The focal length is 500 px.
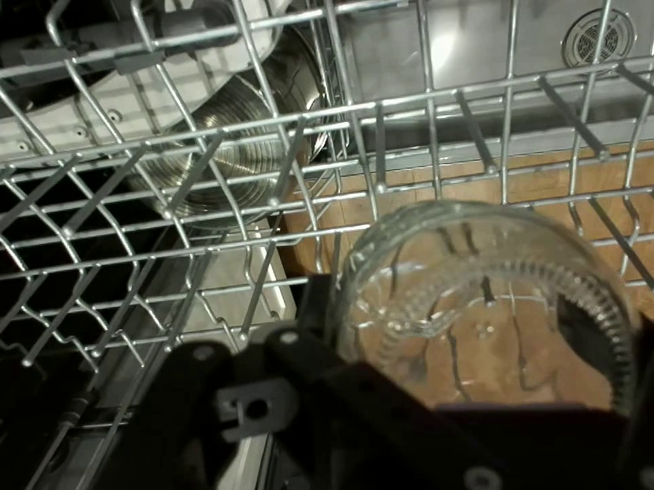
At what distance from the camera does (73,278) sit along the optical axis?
38.6cm

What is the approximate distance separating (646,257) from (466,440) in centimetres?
111.2

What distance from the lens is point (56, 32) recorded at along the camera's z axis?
240 millimetres

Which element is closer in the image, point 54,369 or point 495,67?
point 54,369

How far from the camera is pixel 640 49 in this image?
1.932ft

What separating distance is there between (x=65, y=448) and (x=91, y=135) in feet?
0.78

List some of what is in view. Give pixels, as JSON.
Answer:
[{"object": "metal pot", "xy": [242, 150]}, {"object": "clear glass bottle", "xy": [460, 272]}]

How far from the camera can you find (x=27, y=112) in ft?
1.07

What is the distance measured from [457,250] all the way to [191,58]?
0.721ft

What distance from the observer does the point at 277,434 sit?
4.69 inches

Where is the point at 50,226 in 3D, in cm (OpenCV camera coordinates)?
(-17.9, -1.2, 33.8)

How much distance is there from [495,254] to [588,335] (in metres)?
0.03

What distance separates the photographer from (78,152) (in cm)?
28.5

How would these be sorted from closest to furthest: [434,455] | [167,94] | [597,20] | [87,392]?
[434,455] < [167,94] < [87,392] < [597,20]

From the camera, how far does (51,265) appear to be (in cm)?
37.0

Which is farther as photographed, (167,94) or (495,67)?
(495,67)

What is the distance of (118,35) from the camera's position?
0.825 ft

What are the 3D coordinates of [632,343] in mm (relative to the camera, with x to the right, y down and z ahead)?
(77, 25, 121)
